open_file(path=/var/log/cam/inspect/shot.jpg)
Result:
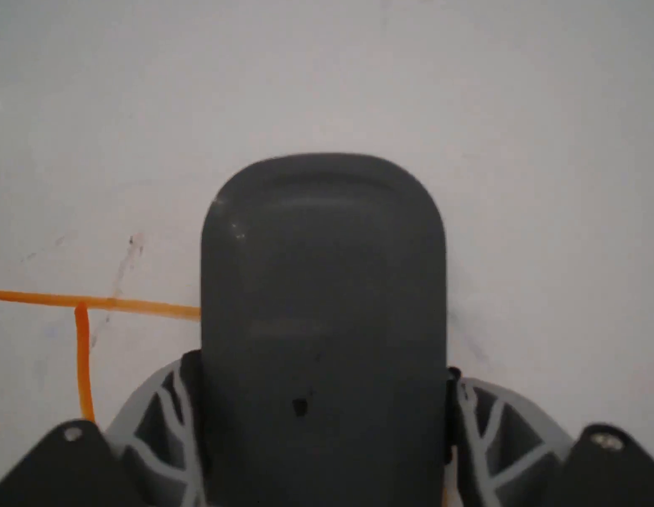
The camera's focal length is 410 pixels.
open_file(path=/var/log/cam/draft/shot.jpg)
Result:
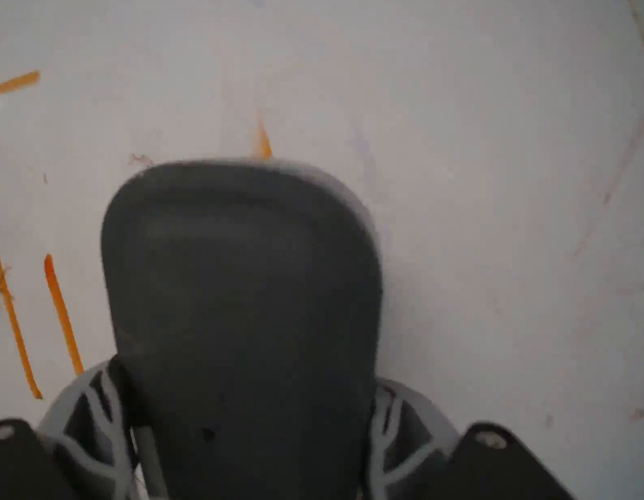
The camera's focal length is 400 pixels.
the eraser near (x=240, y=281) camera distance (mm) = 71
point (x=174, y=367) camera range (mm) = 81
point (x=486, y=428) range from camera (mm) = 82
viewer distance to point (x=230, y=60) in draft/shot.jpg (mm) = 96
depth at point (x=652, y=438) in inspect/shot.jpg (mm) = 99
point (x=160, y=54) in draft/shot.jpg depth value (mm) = 98
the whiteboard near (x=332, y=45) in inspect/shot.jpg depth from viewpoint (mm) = 108
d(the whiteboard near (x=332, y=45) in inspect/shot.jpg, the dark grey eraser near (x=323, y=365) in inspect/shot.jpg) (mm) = 83
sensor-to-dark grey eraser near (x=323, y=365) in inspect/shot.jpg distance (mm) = 92
